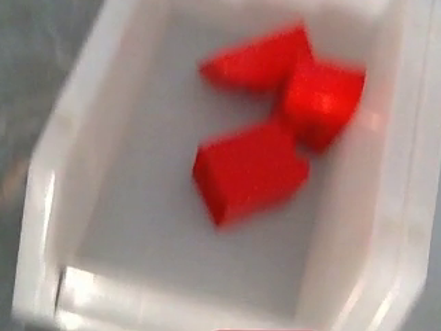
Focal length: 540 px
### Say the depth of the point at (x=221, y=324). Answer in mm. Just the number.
193

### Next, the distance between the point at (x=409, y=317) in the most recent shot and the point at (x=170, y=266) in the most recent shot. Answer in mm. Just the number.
114

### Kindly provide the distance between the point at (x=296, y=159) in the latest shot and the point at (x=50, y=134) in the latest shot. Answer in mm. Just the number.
106

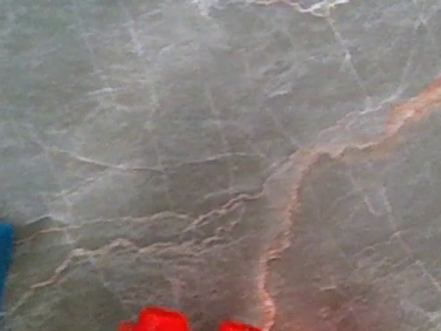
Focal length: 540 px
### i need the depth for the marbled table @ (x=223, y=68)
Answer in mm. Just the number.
119

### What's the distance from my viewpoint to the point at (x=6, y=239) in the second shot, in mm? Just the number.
112

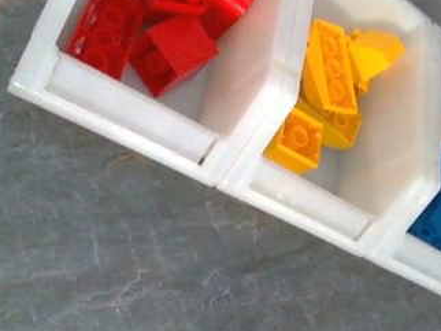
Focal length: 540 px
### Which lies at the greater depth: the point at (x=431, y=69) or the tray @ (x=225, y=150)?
point at (x=431, y=69)

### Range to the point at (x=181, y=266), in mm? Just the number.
312

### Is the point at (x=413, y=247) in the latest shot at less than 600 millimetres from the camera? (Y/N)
Y

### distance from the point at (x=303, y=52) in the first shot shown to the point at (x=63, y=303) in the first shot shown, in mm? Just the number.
145

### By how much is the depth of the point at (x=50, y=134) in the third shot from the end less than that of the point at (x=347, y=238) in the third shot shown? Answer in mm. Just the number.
171

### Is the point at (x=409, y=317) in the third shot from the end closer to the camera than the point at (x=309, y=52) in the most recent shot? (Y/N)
Y

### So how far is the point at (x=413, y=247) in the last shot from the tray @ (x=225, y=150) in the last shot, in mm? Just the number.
156

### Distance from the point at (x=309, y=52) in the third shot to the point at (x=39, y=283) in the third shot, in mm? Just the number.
222

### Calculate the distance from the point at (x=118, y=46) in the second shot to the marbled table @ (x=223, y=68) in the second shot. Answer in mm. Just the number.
23

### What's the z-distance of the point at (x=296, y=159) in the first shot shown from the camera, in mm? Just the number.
233

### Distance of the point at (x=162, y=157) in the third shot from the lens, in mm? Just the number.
295

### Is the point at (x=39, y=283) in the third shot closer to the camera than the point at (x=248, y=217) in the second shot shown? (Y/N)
N

